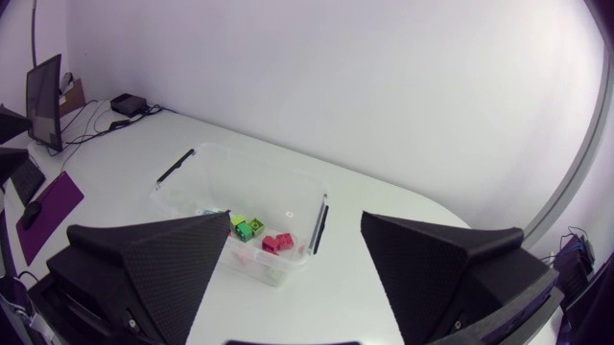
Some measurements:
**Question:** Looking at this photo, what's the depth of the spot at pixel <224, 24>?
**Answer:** 58.4 centimeters

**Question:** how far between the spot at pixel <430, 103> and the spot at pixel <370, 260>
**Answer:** 45.5 centimeters

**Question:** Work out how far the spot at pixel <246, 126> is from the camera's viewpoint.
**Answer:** 79.1 centimeters

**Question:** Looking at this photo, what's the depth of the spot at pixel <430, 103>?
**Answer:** 52.5 centimeters

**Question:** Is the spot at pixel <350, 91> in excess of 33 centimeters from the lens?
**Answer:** yes

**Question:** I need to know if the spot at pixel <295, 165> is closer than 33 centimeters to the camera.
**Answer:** no

